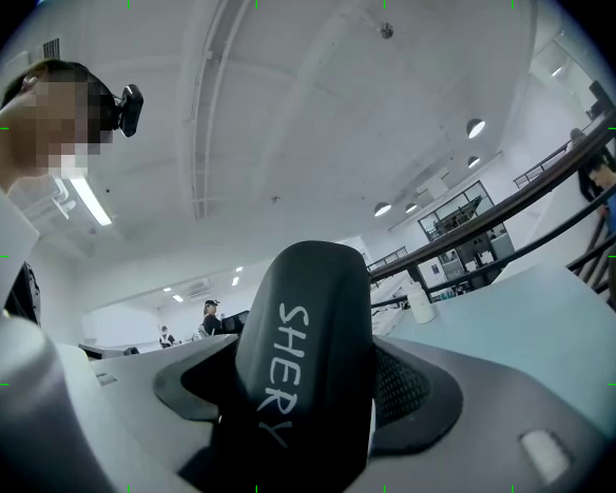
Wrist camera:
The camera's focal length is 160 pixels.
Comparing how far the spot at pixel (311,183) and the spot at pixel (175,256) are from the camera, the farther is the spot at pixel (311,183).
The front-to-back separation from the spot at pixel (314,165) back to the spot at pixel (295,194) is 2.1 feet.
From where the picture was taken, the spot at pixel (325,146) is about 10.5 feet away.
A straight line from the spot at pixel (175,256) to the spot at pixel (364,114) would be 15.9 feet long.
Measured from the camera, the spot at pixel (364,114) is 8.8 feet away.
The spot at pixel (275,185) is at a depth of 12.0 feet.
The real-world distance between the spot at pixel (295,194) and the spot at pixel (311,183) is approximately 1.7 feet.
